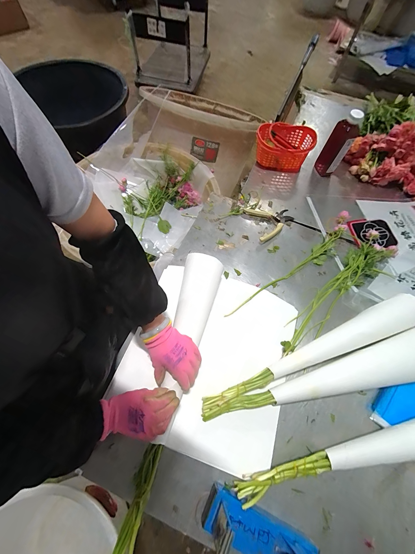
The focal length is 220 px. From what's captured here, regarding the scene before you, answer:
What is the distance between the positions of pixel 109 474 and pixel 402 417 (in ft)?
2.039

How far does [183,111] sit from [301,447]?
131.8cm

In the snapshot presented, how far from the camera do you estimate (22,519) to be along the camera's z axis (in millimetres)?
789

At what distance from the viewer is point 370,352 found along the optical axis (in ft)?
1.661

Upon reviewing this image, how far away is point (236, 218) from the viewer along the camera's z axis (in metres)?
0.716

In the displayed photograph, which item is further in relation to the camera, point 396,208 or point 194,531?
point 396,208

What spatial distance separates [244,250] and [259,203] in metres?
0.208

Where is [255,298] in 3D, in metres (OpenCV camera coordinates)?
(0.130, 0.059, 0.598)

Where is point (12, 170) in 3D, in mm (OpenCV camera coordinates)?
(-175, -96, 200)

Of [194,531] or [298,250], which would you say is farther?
[298,250]

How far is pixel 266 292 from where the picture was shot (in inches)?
23.91

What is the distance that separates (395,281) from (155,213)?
3.515ft

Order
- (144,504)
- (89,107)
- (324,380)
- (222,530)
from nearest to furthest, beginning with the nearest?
(222,530), (144,504), (324,380), (89,107)

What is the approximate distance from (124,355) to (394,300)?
668 mm

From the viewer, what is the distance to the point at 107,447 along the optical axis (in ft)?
1.482

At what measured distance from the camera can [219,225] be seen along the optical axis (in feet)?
2.311

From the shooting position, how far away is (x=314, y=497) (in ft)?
1.460

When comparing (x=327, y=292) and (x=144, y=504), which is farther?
(x=327, y=292)

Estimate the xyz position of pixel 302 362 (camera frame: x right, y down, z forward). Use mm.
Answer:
(218, 197, 511)

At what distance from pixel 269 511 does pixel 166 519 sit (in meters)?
0.197

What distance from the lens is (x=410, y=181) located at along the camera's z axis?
2.483 ft

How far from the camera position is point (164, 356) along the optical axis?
1.415 ft

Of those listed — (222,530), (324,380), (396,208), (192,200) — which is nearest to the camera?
(222,530)
